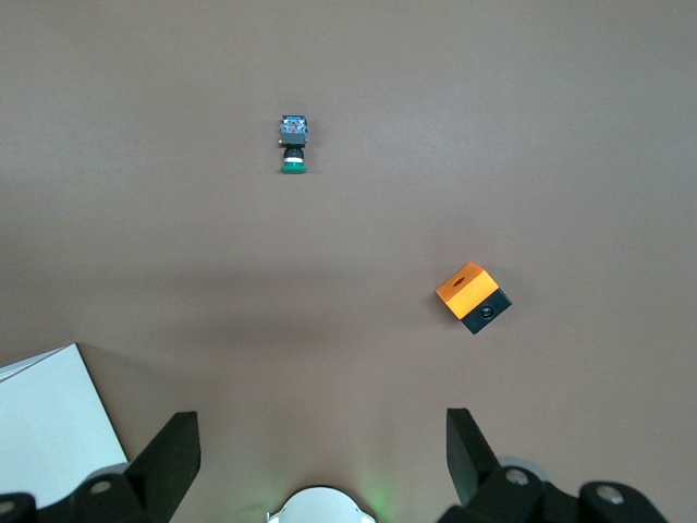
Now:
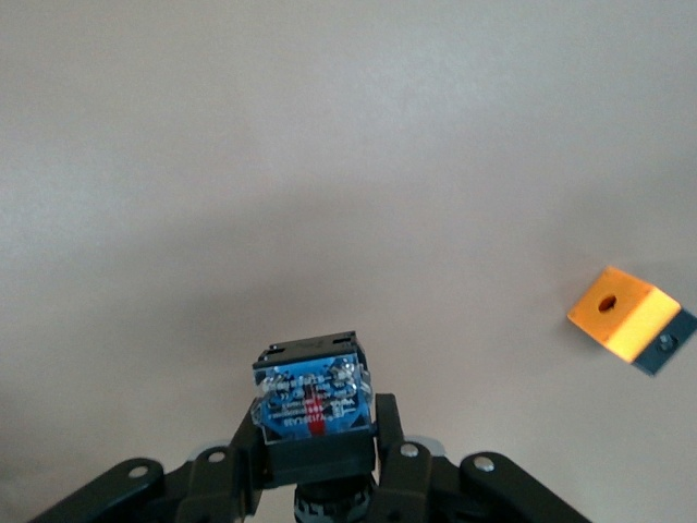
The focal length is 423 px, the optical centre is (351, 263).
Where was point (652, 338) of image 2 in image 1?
[476, 305]
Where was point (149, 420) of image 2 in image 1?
[119, 292]
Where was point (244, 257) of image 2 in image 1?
[224, 189]
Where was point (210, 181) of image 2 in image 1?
[216, 131]
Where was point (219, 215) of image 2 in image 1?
[215, 155]
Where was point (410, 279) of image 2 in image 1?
[333, 234]
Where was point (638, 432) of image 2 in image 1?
[472, 395]
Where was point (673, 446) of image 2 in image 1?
[495, 413]
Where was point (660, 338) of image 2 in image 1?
[482, 306]
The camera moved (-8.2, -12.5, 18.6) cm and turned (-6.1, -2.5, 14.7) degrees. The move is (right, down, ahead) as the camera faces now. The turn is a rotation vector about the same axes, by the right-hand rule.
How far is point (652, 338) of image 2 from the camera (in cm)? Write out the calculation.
Match in image 1: (476, 305)
Lens distortion: small
Corrected for the turn = (476, 305) rotated by (6.1, 2.5, -14.7) degrees = (497, 225)
Shift in x = 497 - 652 = -155 px
Pixels from centre = 497 - 351 = 146 px
Depth = (focal length * move right - pixels from centre * move ahead) / shift = (423 * (-8.2) - 146 * 18.6) / (-155) = (-3468.6 - 2715.6) / (-155) = -6184.2 / (-155) = 39.9 cm
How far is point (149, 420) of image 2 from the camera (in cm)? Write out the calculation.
Match in image 1: (119, 292)
Lens distortion: small
Corrected for the turn = (119, 292) rotated by (6.1, 2.5, -14.7) degrees = (153, 301)
Shift in y = 301 - 420 = -119 px
Pixels from centre = 301 - 263 = 38 px
Depth = (focal length * move down - pixels from centre * move ahead) / shift = (423 * (-12.5) - 38 * 18.6) / (-119) = (-5287.5 - 706.8) / (-119) = -5994.3 / (-119) = 50.4 cm
